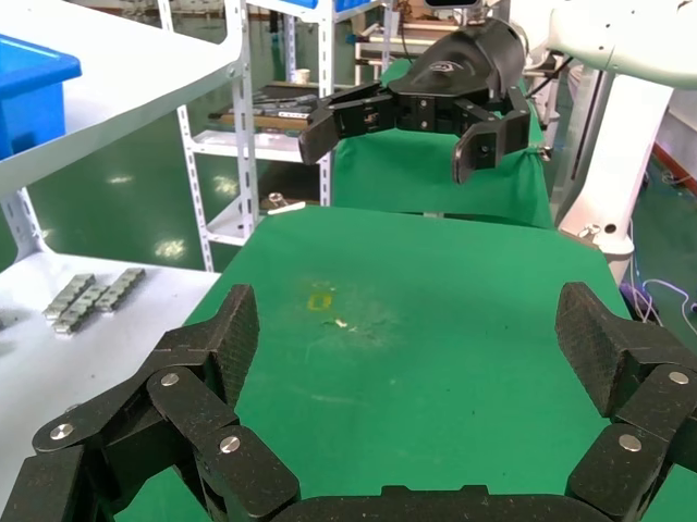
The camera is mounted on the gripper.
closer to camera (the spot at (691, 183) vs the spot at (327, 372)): spot at (327, 372)
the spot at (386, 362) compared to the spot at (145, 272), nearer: spot at (386, 362)
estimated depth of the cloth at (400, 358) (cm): 56.1
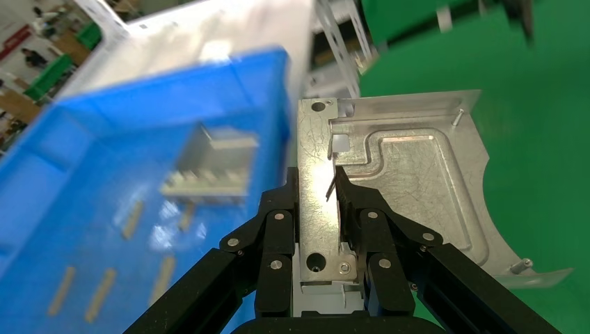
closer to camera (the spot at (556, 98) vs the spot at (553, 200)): spot at (553, 200)
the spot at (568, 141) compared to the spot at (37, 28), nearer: spot at (568, 141)
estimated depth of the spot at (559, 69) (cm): 49.4
